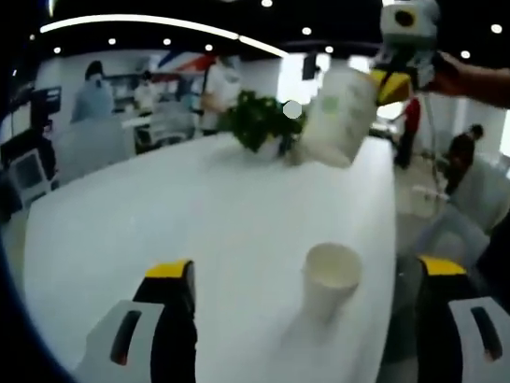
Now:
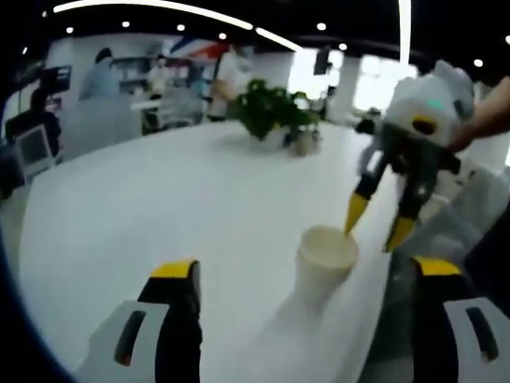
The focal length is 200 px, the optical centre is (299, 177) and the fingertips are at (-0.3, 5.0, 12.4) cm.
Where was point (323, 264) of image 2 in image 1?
[330, 285]
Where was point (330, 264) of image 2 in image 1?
[336, 284]
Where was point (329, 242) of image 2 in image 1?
[334, 259]
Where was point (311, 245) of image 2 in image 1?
[316, 265]
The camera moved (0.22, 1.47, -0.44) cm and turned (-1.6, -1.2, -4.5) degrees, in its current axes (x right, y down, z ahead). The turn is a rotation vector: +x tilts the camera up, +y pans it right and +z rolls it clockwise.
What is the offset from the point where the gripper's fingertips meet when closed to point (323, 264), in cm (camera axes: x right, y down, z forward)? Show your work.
Match in image 1: (330, 285)
Lens distortion: too large to triangulate
Estimated depth ≈ 20.2 cm
Right of the camera ≈ 2.6 cm
Down from the camera ≈ 9.5 cm
From the fingertips = (right, down, depth) - fingertips = (2.6, 9.5, 20.2) - (-0.3, 5.0, 12.4) = (2.9, 4.5, 7.8) cm
Between the fingers? no
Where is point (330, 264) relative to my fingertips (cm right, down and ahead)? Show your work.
Match in image 1: (336, 284)
Lens distortion: too large to triangulate
Estimated depth ≈ 20.4 cm
Right of the camera ≈ 3.4 cm
Down from the camera ≈ 9.7 cm
From the fingertips = (right, down, depth) - fingertips = (3.4, 9.7, 20.4) - (-0.3, 5.0, 12.4) = (3.7, 4.7, 8.0) cm
Between the fingers? no
